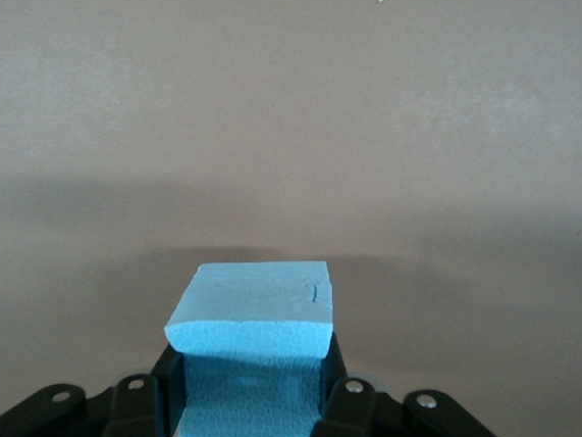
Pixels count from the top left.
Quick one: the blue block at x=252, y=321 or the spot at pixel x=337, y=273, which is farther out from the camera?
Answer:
the spot at pixel x=337, y=273
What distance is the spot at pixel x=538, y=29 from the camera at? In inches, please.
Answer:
8.8 in
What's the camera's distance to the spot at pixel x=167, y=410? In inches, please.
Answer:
4.8 in
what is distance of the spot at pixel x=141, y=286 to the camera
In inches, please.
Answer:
10.0 in
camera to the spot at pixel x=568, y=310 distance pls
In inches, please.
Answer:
9.8 in
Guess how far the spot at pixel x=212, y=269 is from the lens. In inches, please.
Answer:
6.9 in
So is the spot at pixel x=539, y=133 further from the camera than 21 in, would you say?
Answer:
no
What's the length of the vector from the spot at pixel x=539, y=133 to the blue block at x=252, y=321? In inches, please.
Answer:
8.1 in
